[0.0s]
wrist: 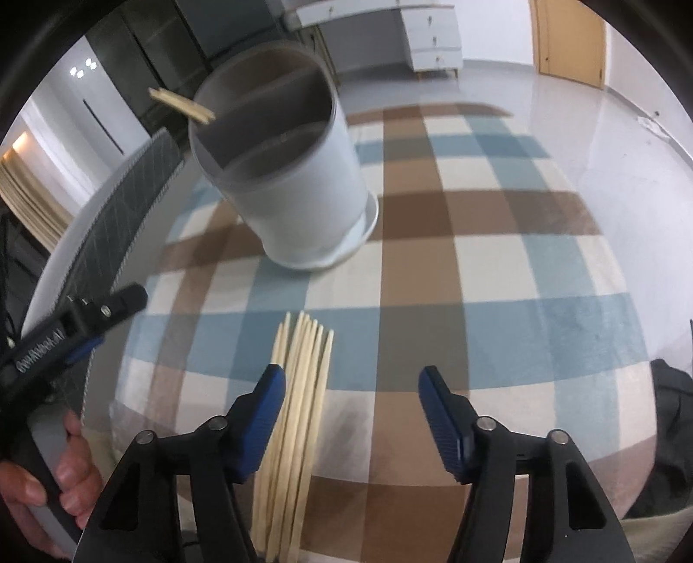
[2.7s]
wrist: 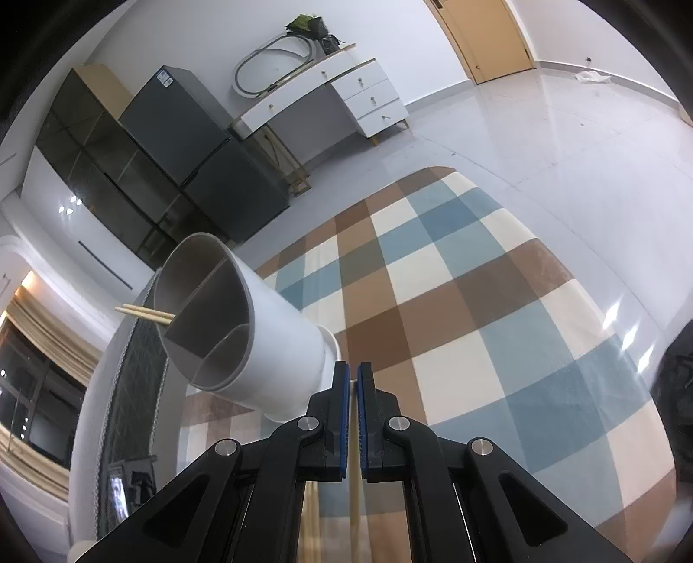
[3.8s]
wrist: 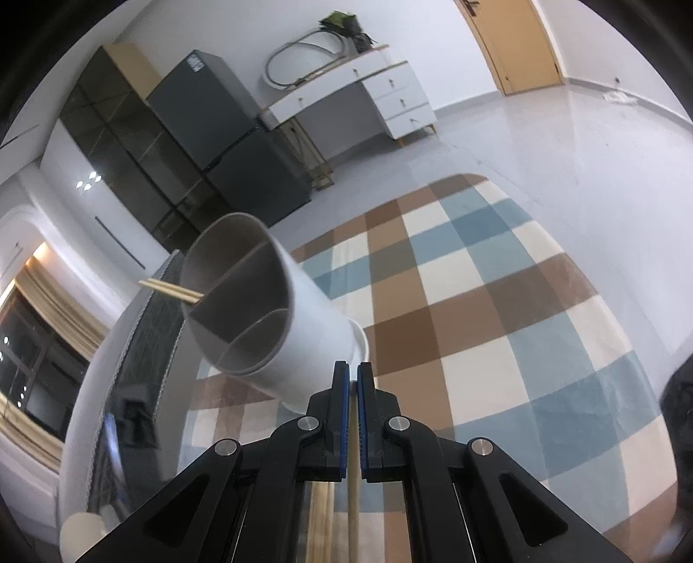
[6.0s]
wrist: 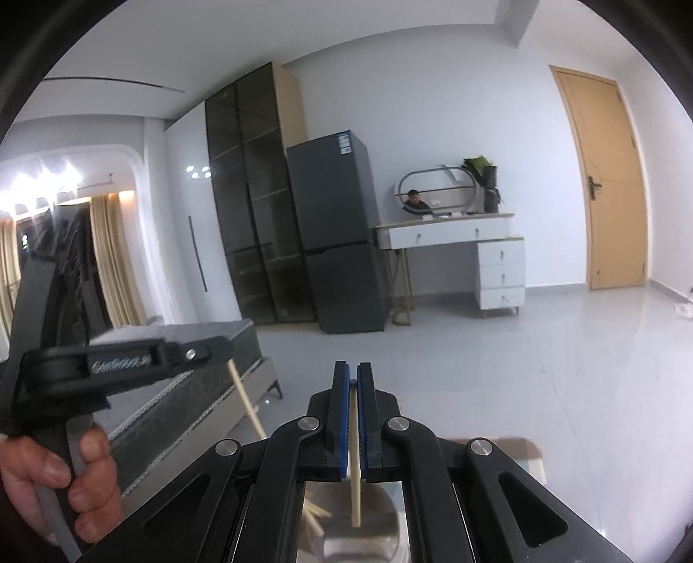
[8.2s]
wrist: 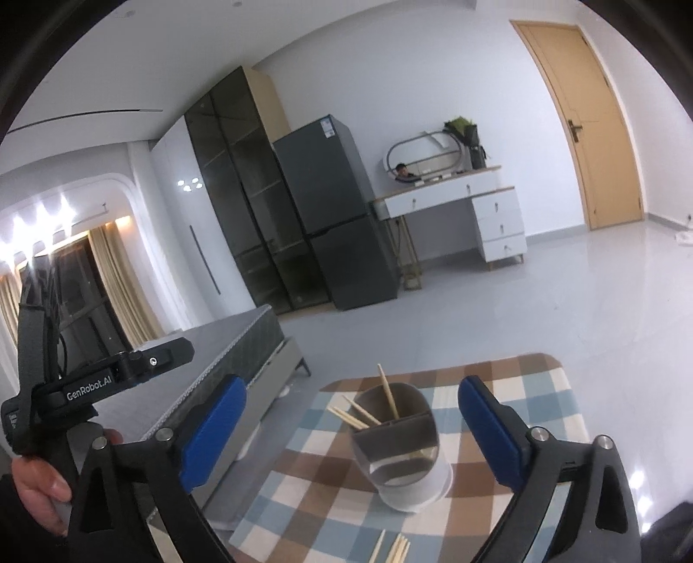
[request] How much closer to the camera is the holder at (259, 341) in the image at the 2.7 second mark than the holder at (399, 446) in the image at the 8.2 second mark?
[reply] 133 mm
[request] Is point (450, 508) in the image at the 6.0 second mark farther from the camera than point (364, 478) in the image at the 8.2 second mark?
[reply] no
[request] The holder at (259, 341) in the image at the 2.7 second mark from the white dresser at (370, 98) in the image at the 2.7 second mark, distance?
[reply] 1772 mm
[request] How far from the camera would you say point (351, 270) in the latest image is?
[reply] 1945 mm
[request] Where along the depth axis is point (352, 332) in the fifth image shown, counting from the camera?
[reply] 1737 mm
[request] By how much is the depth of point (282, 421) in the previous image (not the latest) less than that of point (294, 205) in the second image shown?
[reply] 563 mm
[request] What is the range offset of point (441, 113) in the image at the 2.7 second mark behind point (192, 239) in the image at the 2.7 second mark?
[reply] 1283 mm
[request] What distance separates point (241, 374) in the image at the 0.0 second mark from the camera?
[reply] 207 mm
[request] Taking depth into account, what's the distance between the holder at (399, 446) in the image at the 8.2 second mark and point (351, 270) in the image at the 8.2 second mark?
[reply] 1683 mm
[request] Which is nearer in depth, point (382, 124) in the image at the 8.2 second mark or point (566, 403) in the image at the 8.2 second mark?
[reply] point (566, 403) in the image at the 8.2 second mark
